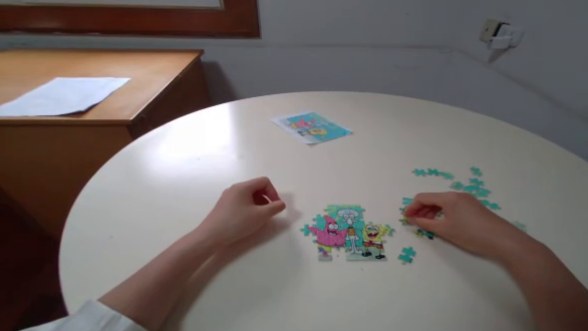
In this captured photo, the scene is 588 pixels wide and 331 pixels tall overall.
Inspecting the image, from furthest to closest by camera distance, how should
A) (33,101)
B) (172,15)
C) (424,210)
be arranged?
(172,15) → (33,101) → (424,210)

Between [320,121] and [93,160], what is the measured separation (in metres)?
0.565

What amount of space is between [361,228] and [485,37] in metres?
1.155

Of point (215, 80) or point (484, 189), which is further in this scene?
point (215, 80)

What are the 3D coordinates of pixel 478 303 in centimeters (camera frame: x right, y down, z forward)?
(18.0, 17.8, 31.6)

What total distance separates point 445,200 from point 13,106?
957mm

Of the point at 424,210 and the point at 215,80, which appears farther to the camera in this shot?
the point at 215,80

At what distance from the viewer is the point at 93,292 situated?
0.336 meters

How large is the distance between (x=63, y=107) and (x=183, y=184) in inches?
20.59

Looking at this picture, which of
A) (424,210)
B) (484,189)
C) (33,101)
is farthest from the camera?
(33,101)

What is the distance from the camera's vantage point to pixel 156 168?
1.661ft

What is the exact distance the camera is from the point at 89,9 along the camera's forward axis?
123.4 cm

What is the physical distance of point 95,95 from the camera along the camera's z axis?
32.68 inches

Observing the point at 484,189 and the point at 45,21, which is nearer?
the point at 484,189

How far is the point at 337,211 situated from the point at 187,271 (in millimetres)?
193

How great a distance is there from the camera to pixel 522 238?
29.3 centimetres

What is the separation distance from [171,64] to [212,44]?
1.033ft

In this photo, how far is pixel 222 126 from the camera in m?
0.623

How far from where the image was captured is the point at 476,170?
0.500 m

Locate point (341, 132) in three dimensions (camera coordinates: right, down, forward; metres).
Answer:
(0.091, -0.084, 0.602)

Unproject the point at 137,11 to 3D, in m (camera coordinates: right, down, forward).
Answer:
(-0.604, -0.795, 1.227)

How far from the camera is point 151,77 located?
962 millimetres

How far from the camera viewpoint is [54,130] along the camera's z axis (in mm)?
734
